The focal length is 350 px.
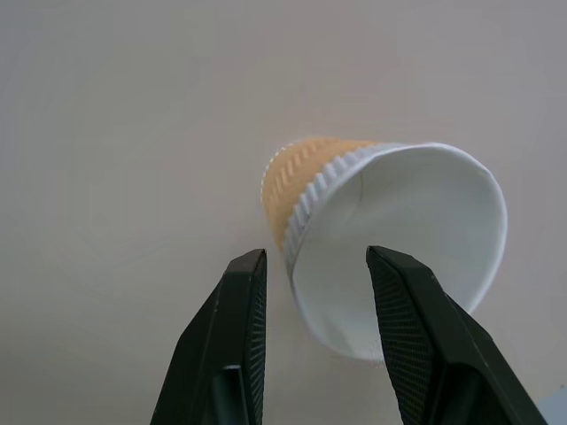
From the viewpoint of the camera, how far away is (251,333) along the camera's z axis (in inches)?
2.60

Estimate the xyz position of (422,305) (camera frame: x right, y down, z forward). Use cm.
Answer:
(2.8, 1.8, 6.7)

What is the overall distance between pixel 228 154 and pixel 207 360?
0.429 ft

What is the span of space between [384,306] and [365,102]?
0.134 m

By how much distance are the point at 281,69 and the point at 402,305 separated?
13.5 cm

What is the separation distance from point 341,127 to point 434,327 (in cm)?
14.4

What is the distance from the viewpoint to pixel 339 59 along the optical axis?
178 millimetres

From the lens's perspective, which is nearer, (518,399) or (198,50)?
(518,399)

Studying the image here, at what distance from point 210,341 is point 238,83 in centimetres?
13.5

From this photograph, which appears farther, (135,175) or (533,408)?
(135,175)

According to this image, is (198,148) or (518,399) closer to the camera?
(518,399)

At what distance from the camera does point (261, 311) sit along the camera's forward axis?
3.23 inches

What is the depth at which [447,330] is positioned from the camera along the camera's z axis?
0.062 metres

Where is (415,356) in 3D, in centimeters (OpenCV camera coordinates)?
(2.6, 2.8, 6.7)

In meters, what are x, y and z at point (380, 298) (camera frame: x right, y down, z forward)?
(0.026, 0.022, 0.090)

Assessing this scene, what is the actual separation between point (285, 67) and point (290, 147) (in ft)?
0.127

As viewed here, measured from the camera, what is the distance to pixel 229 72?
0.538 ft

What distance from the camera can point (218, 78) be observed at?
0.164 meters

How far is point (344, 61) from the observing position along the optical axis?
179mm

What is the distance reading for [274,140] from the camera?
18.2cm

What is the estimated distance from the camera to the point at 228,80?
165 millimetres
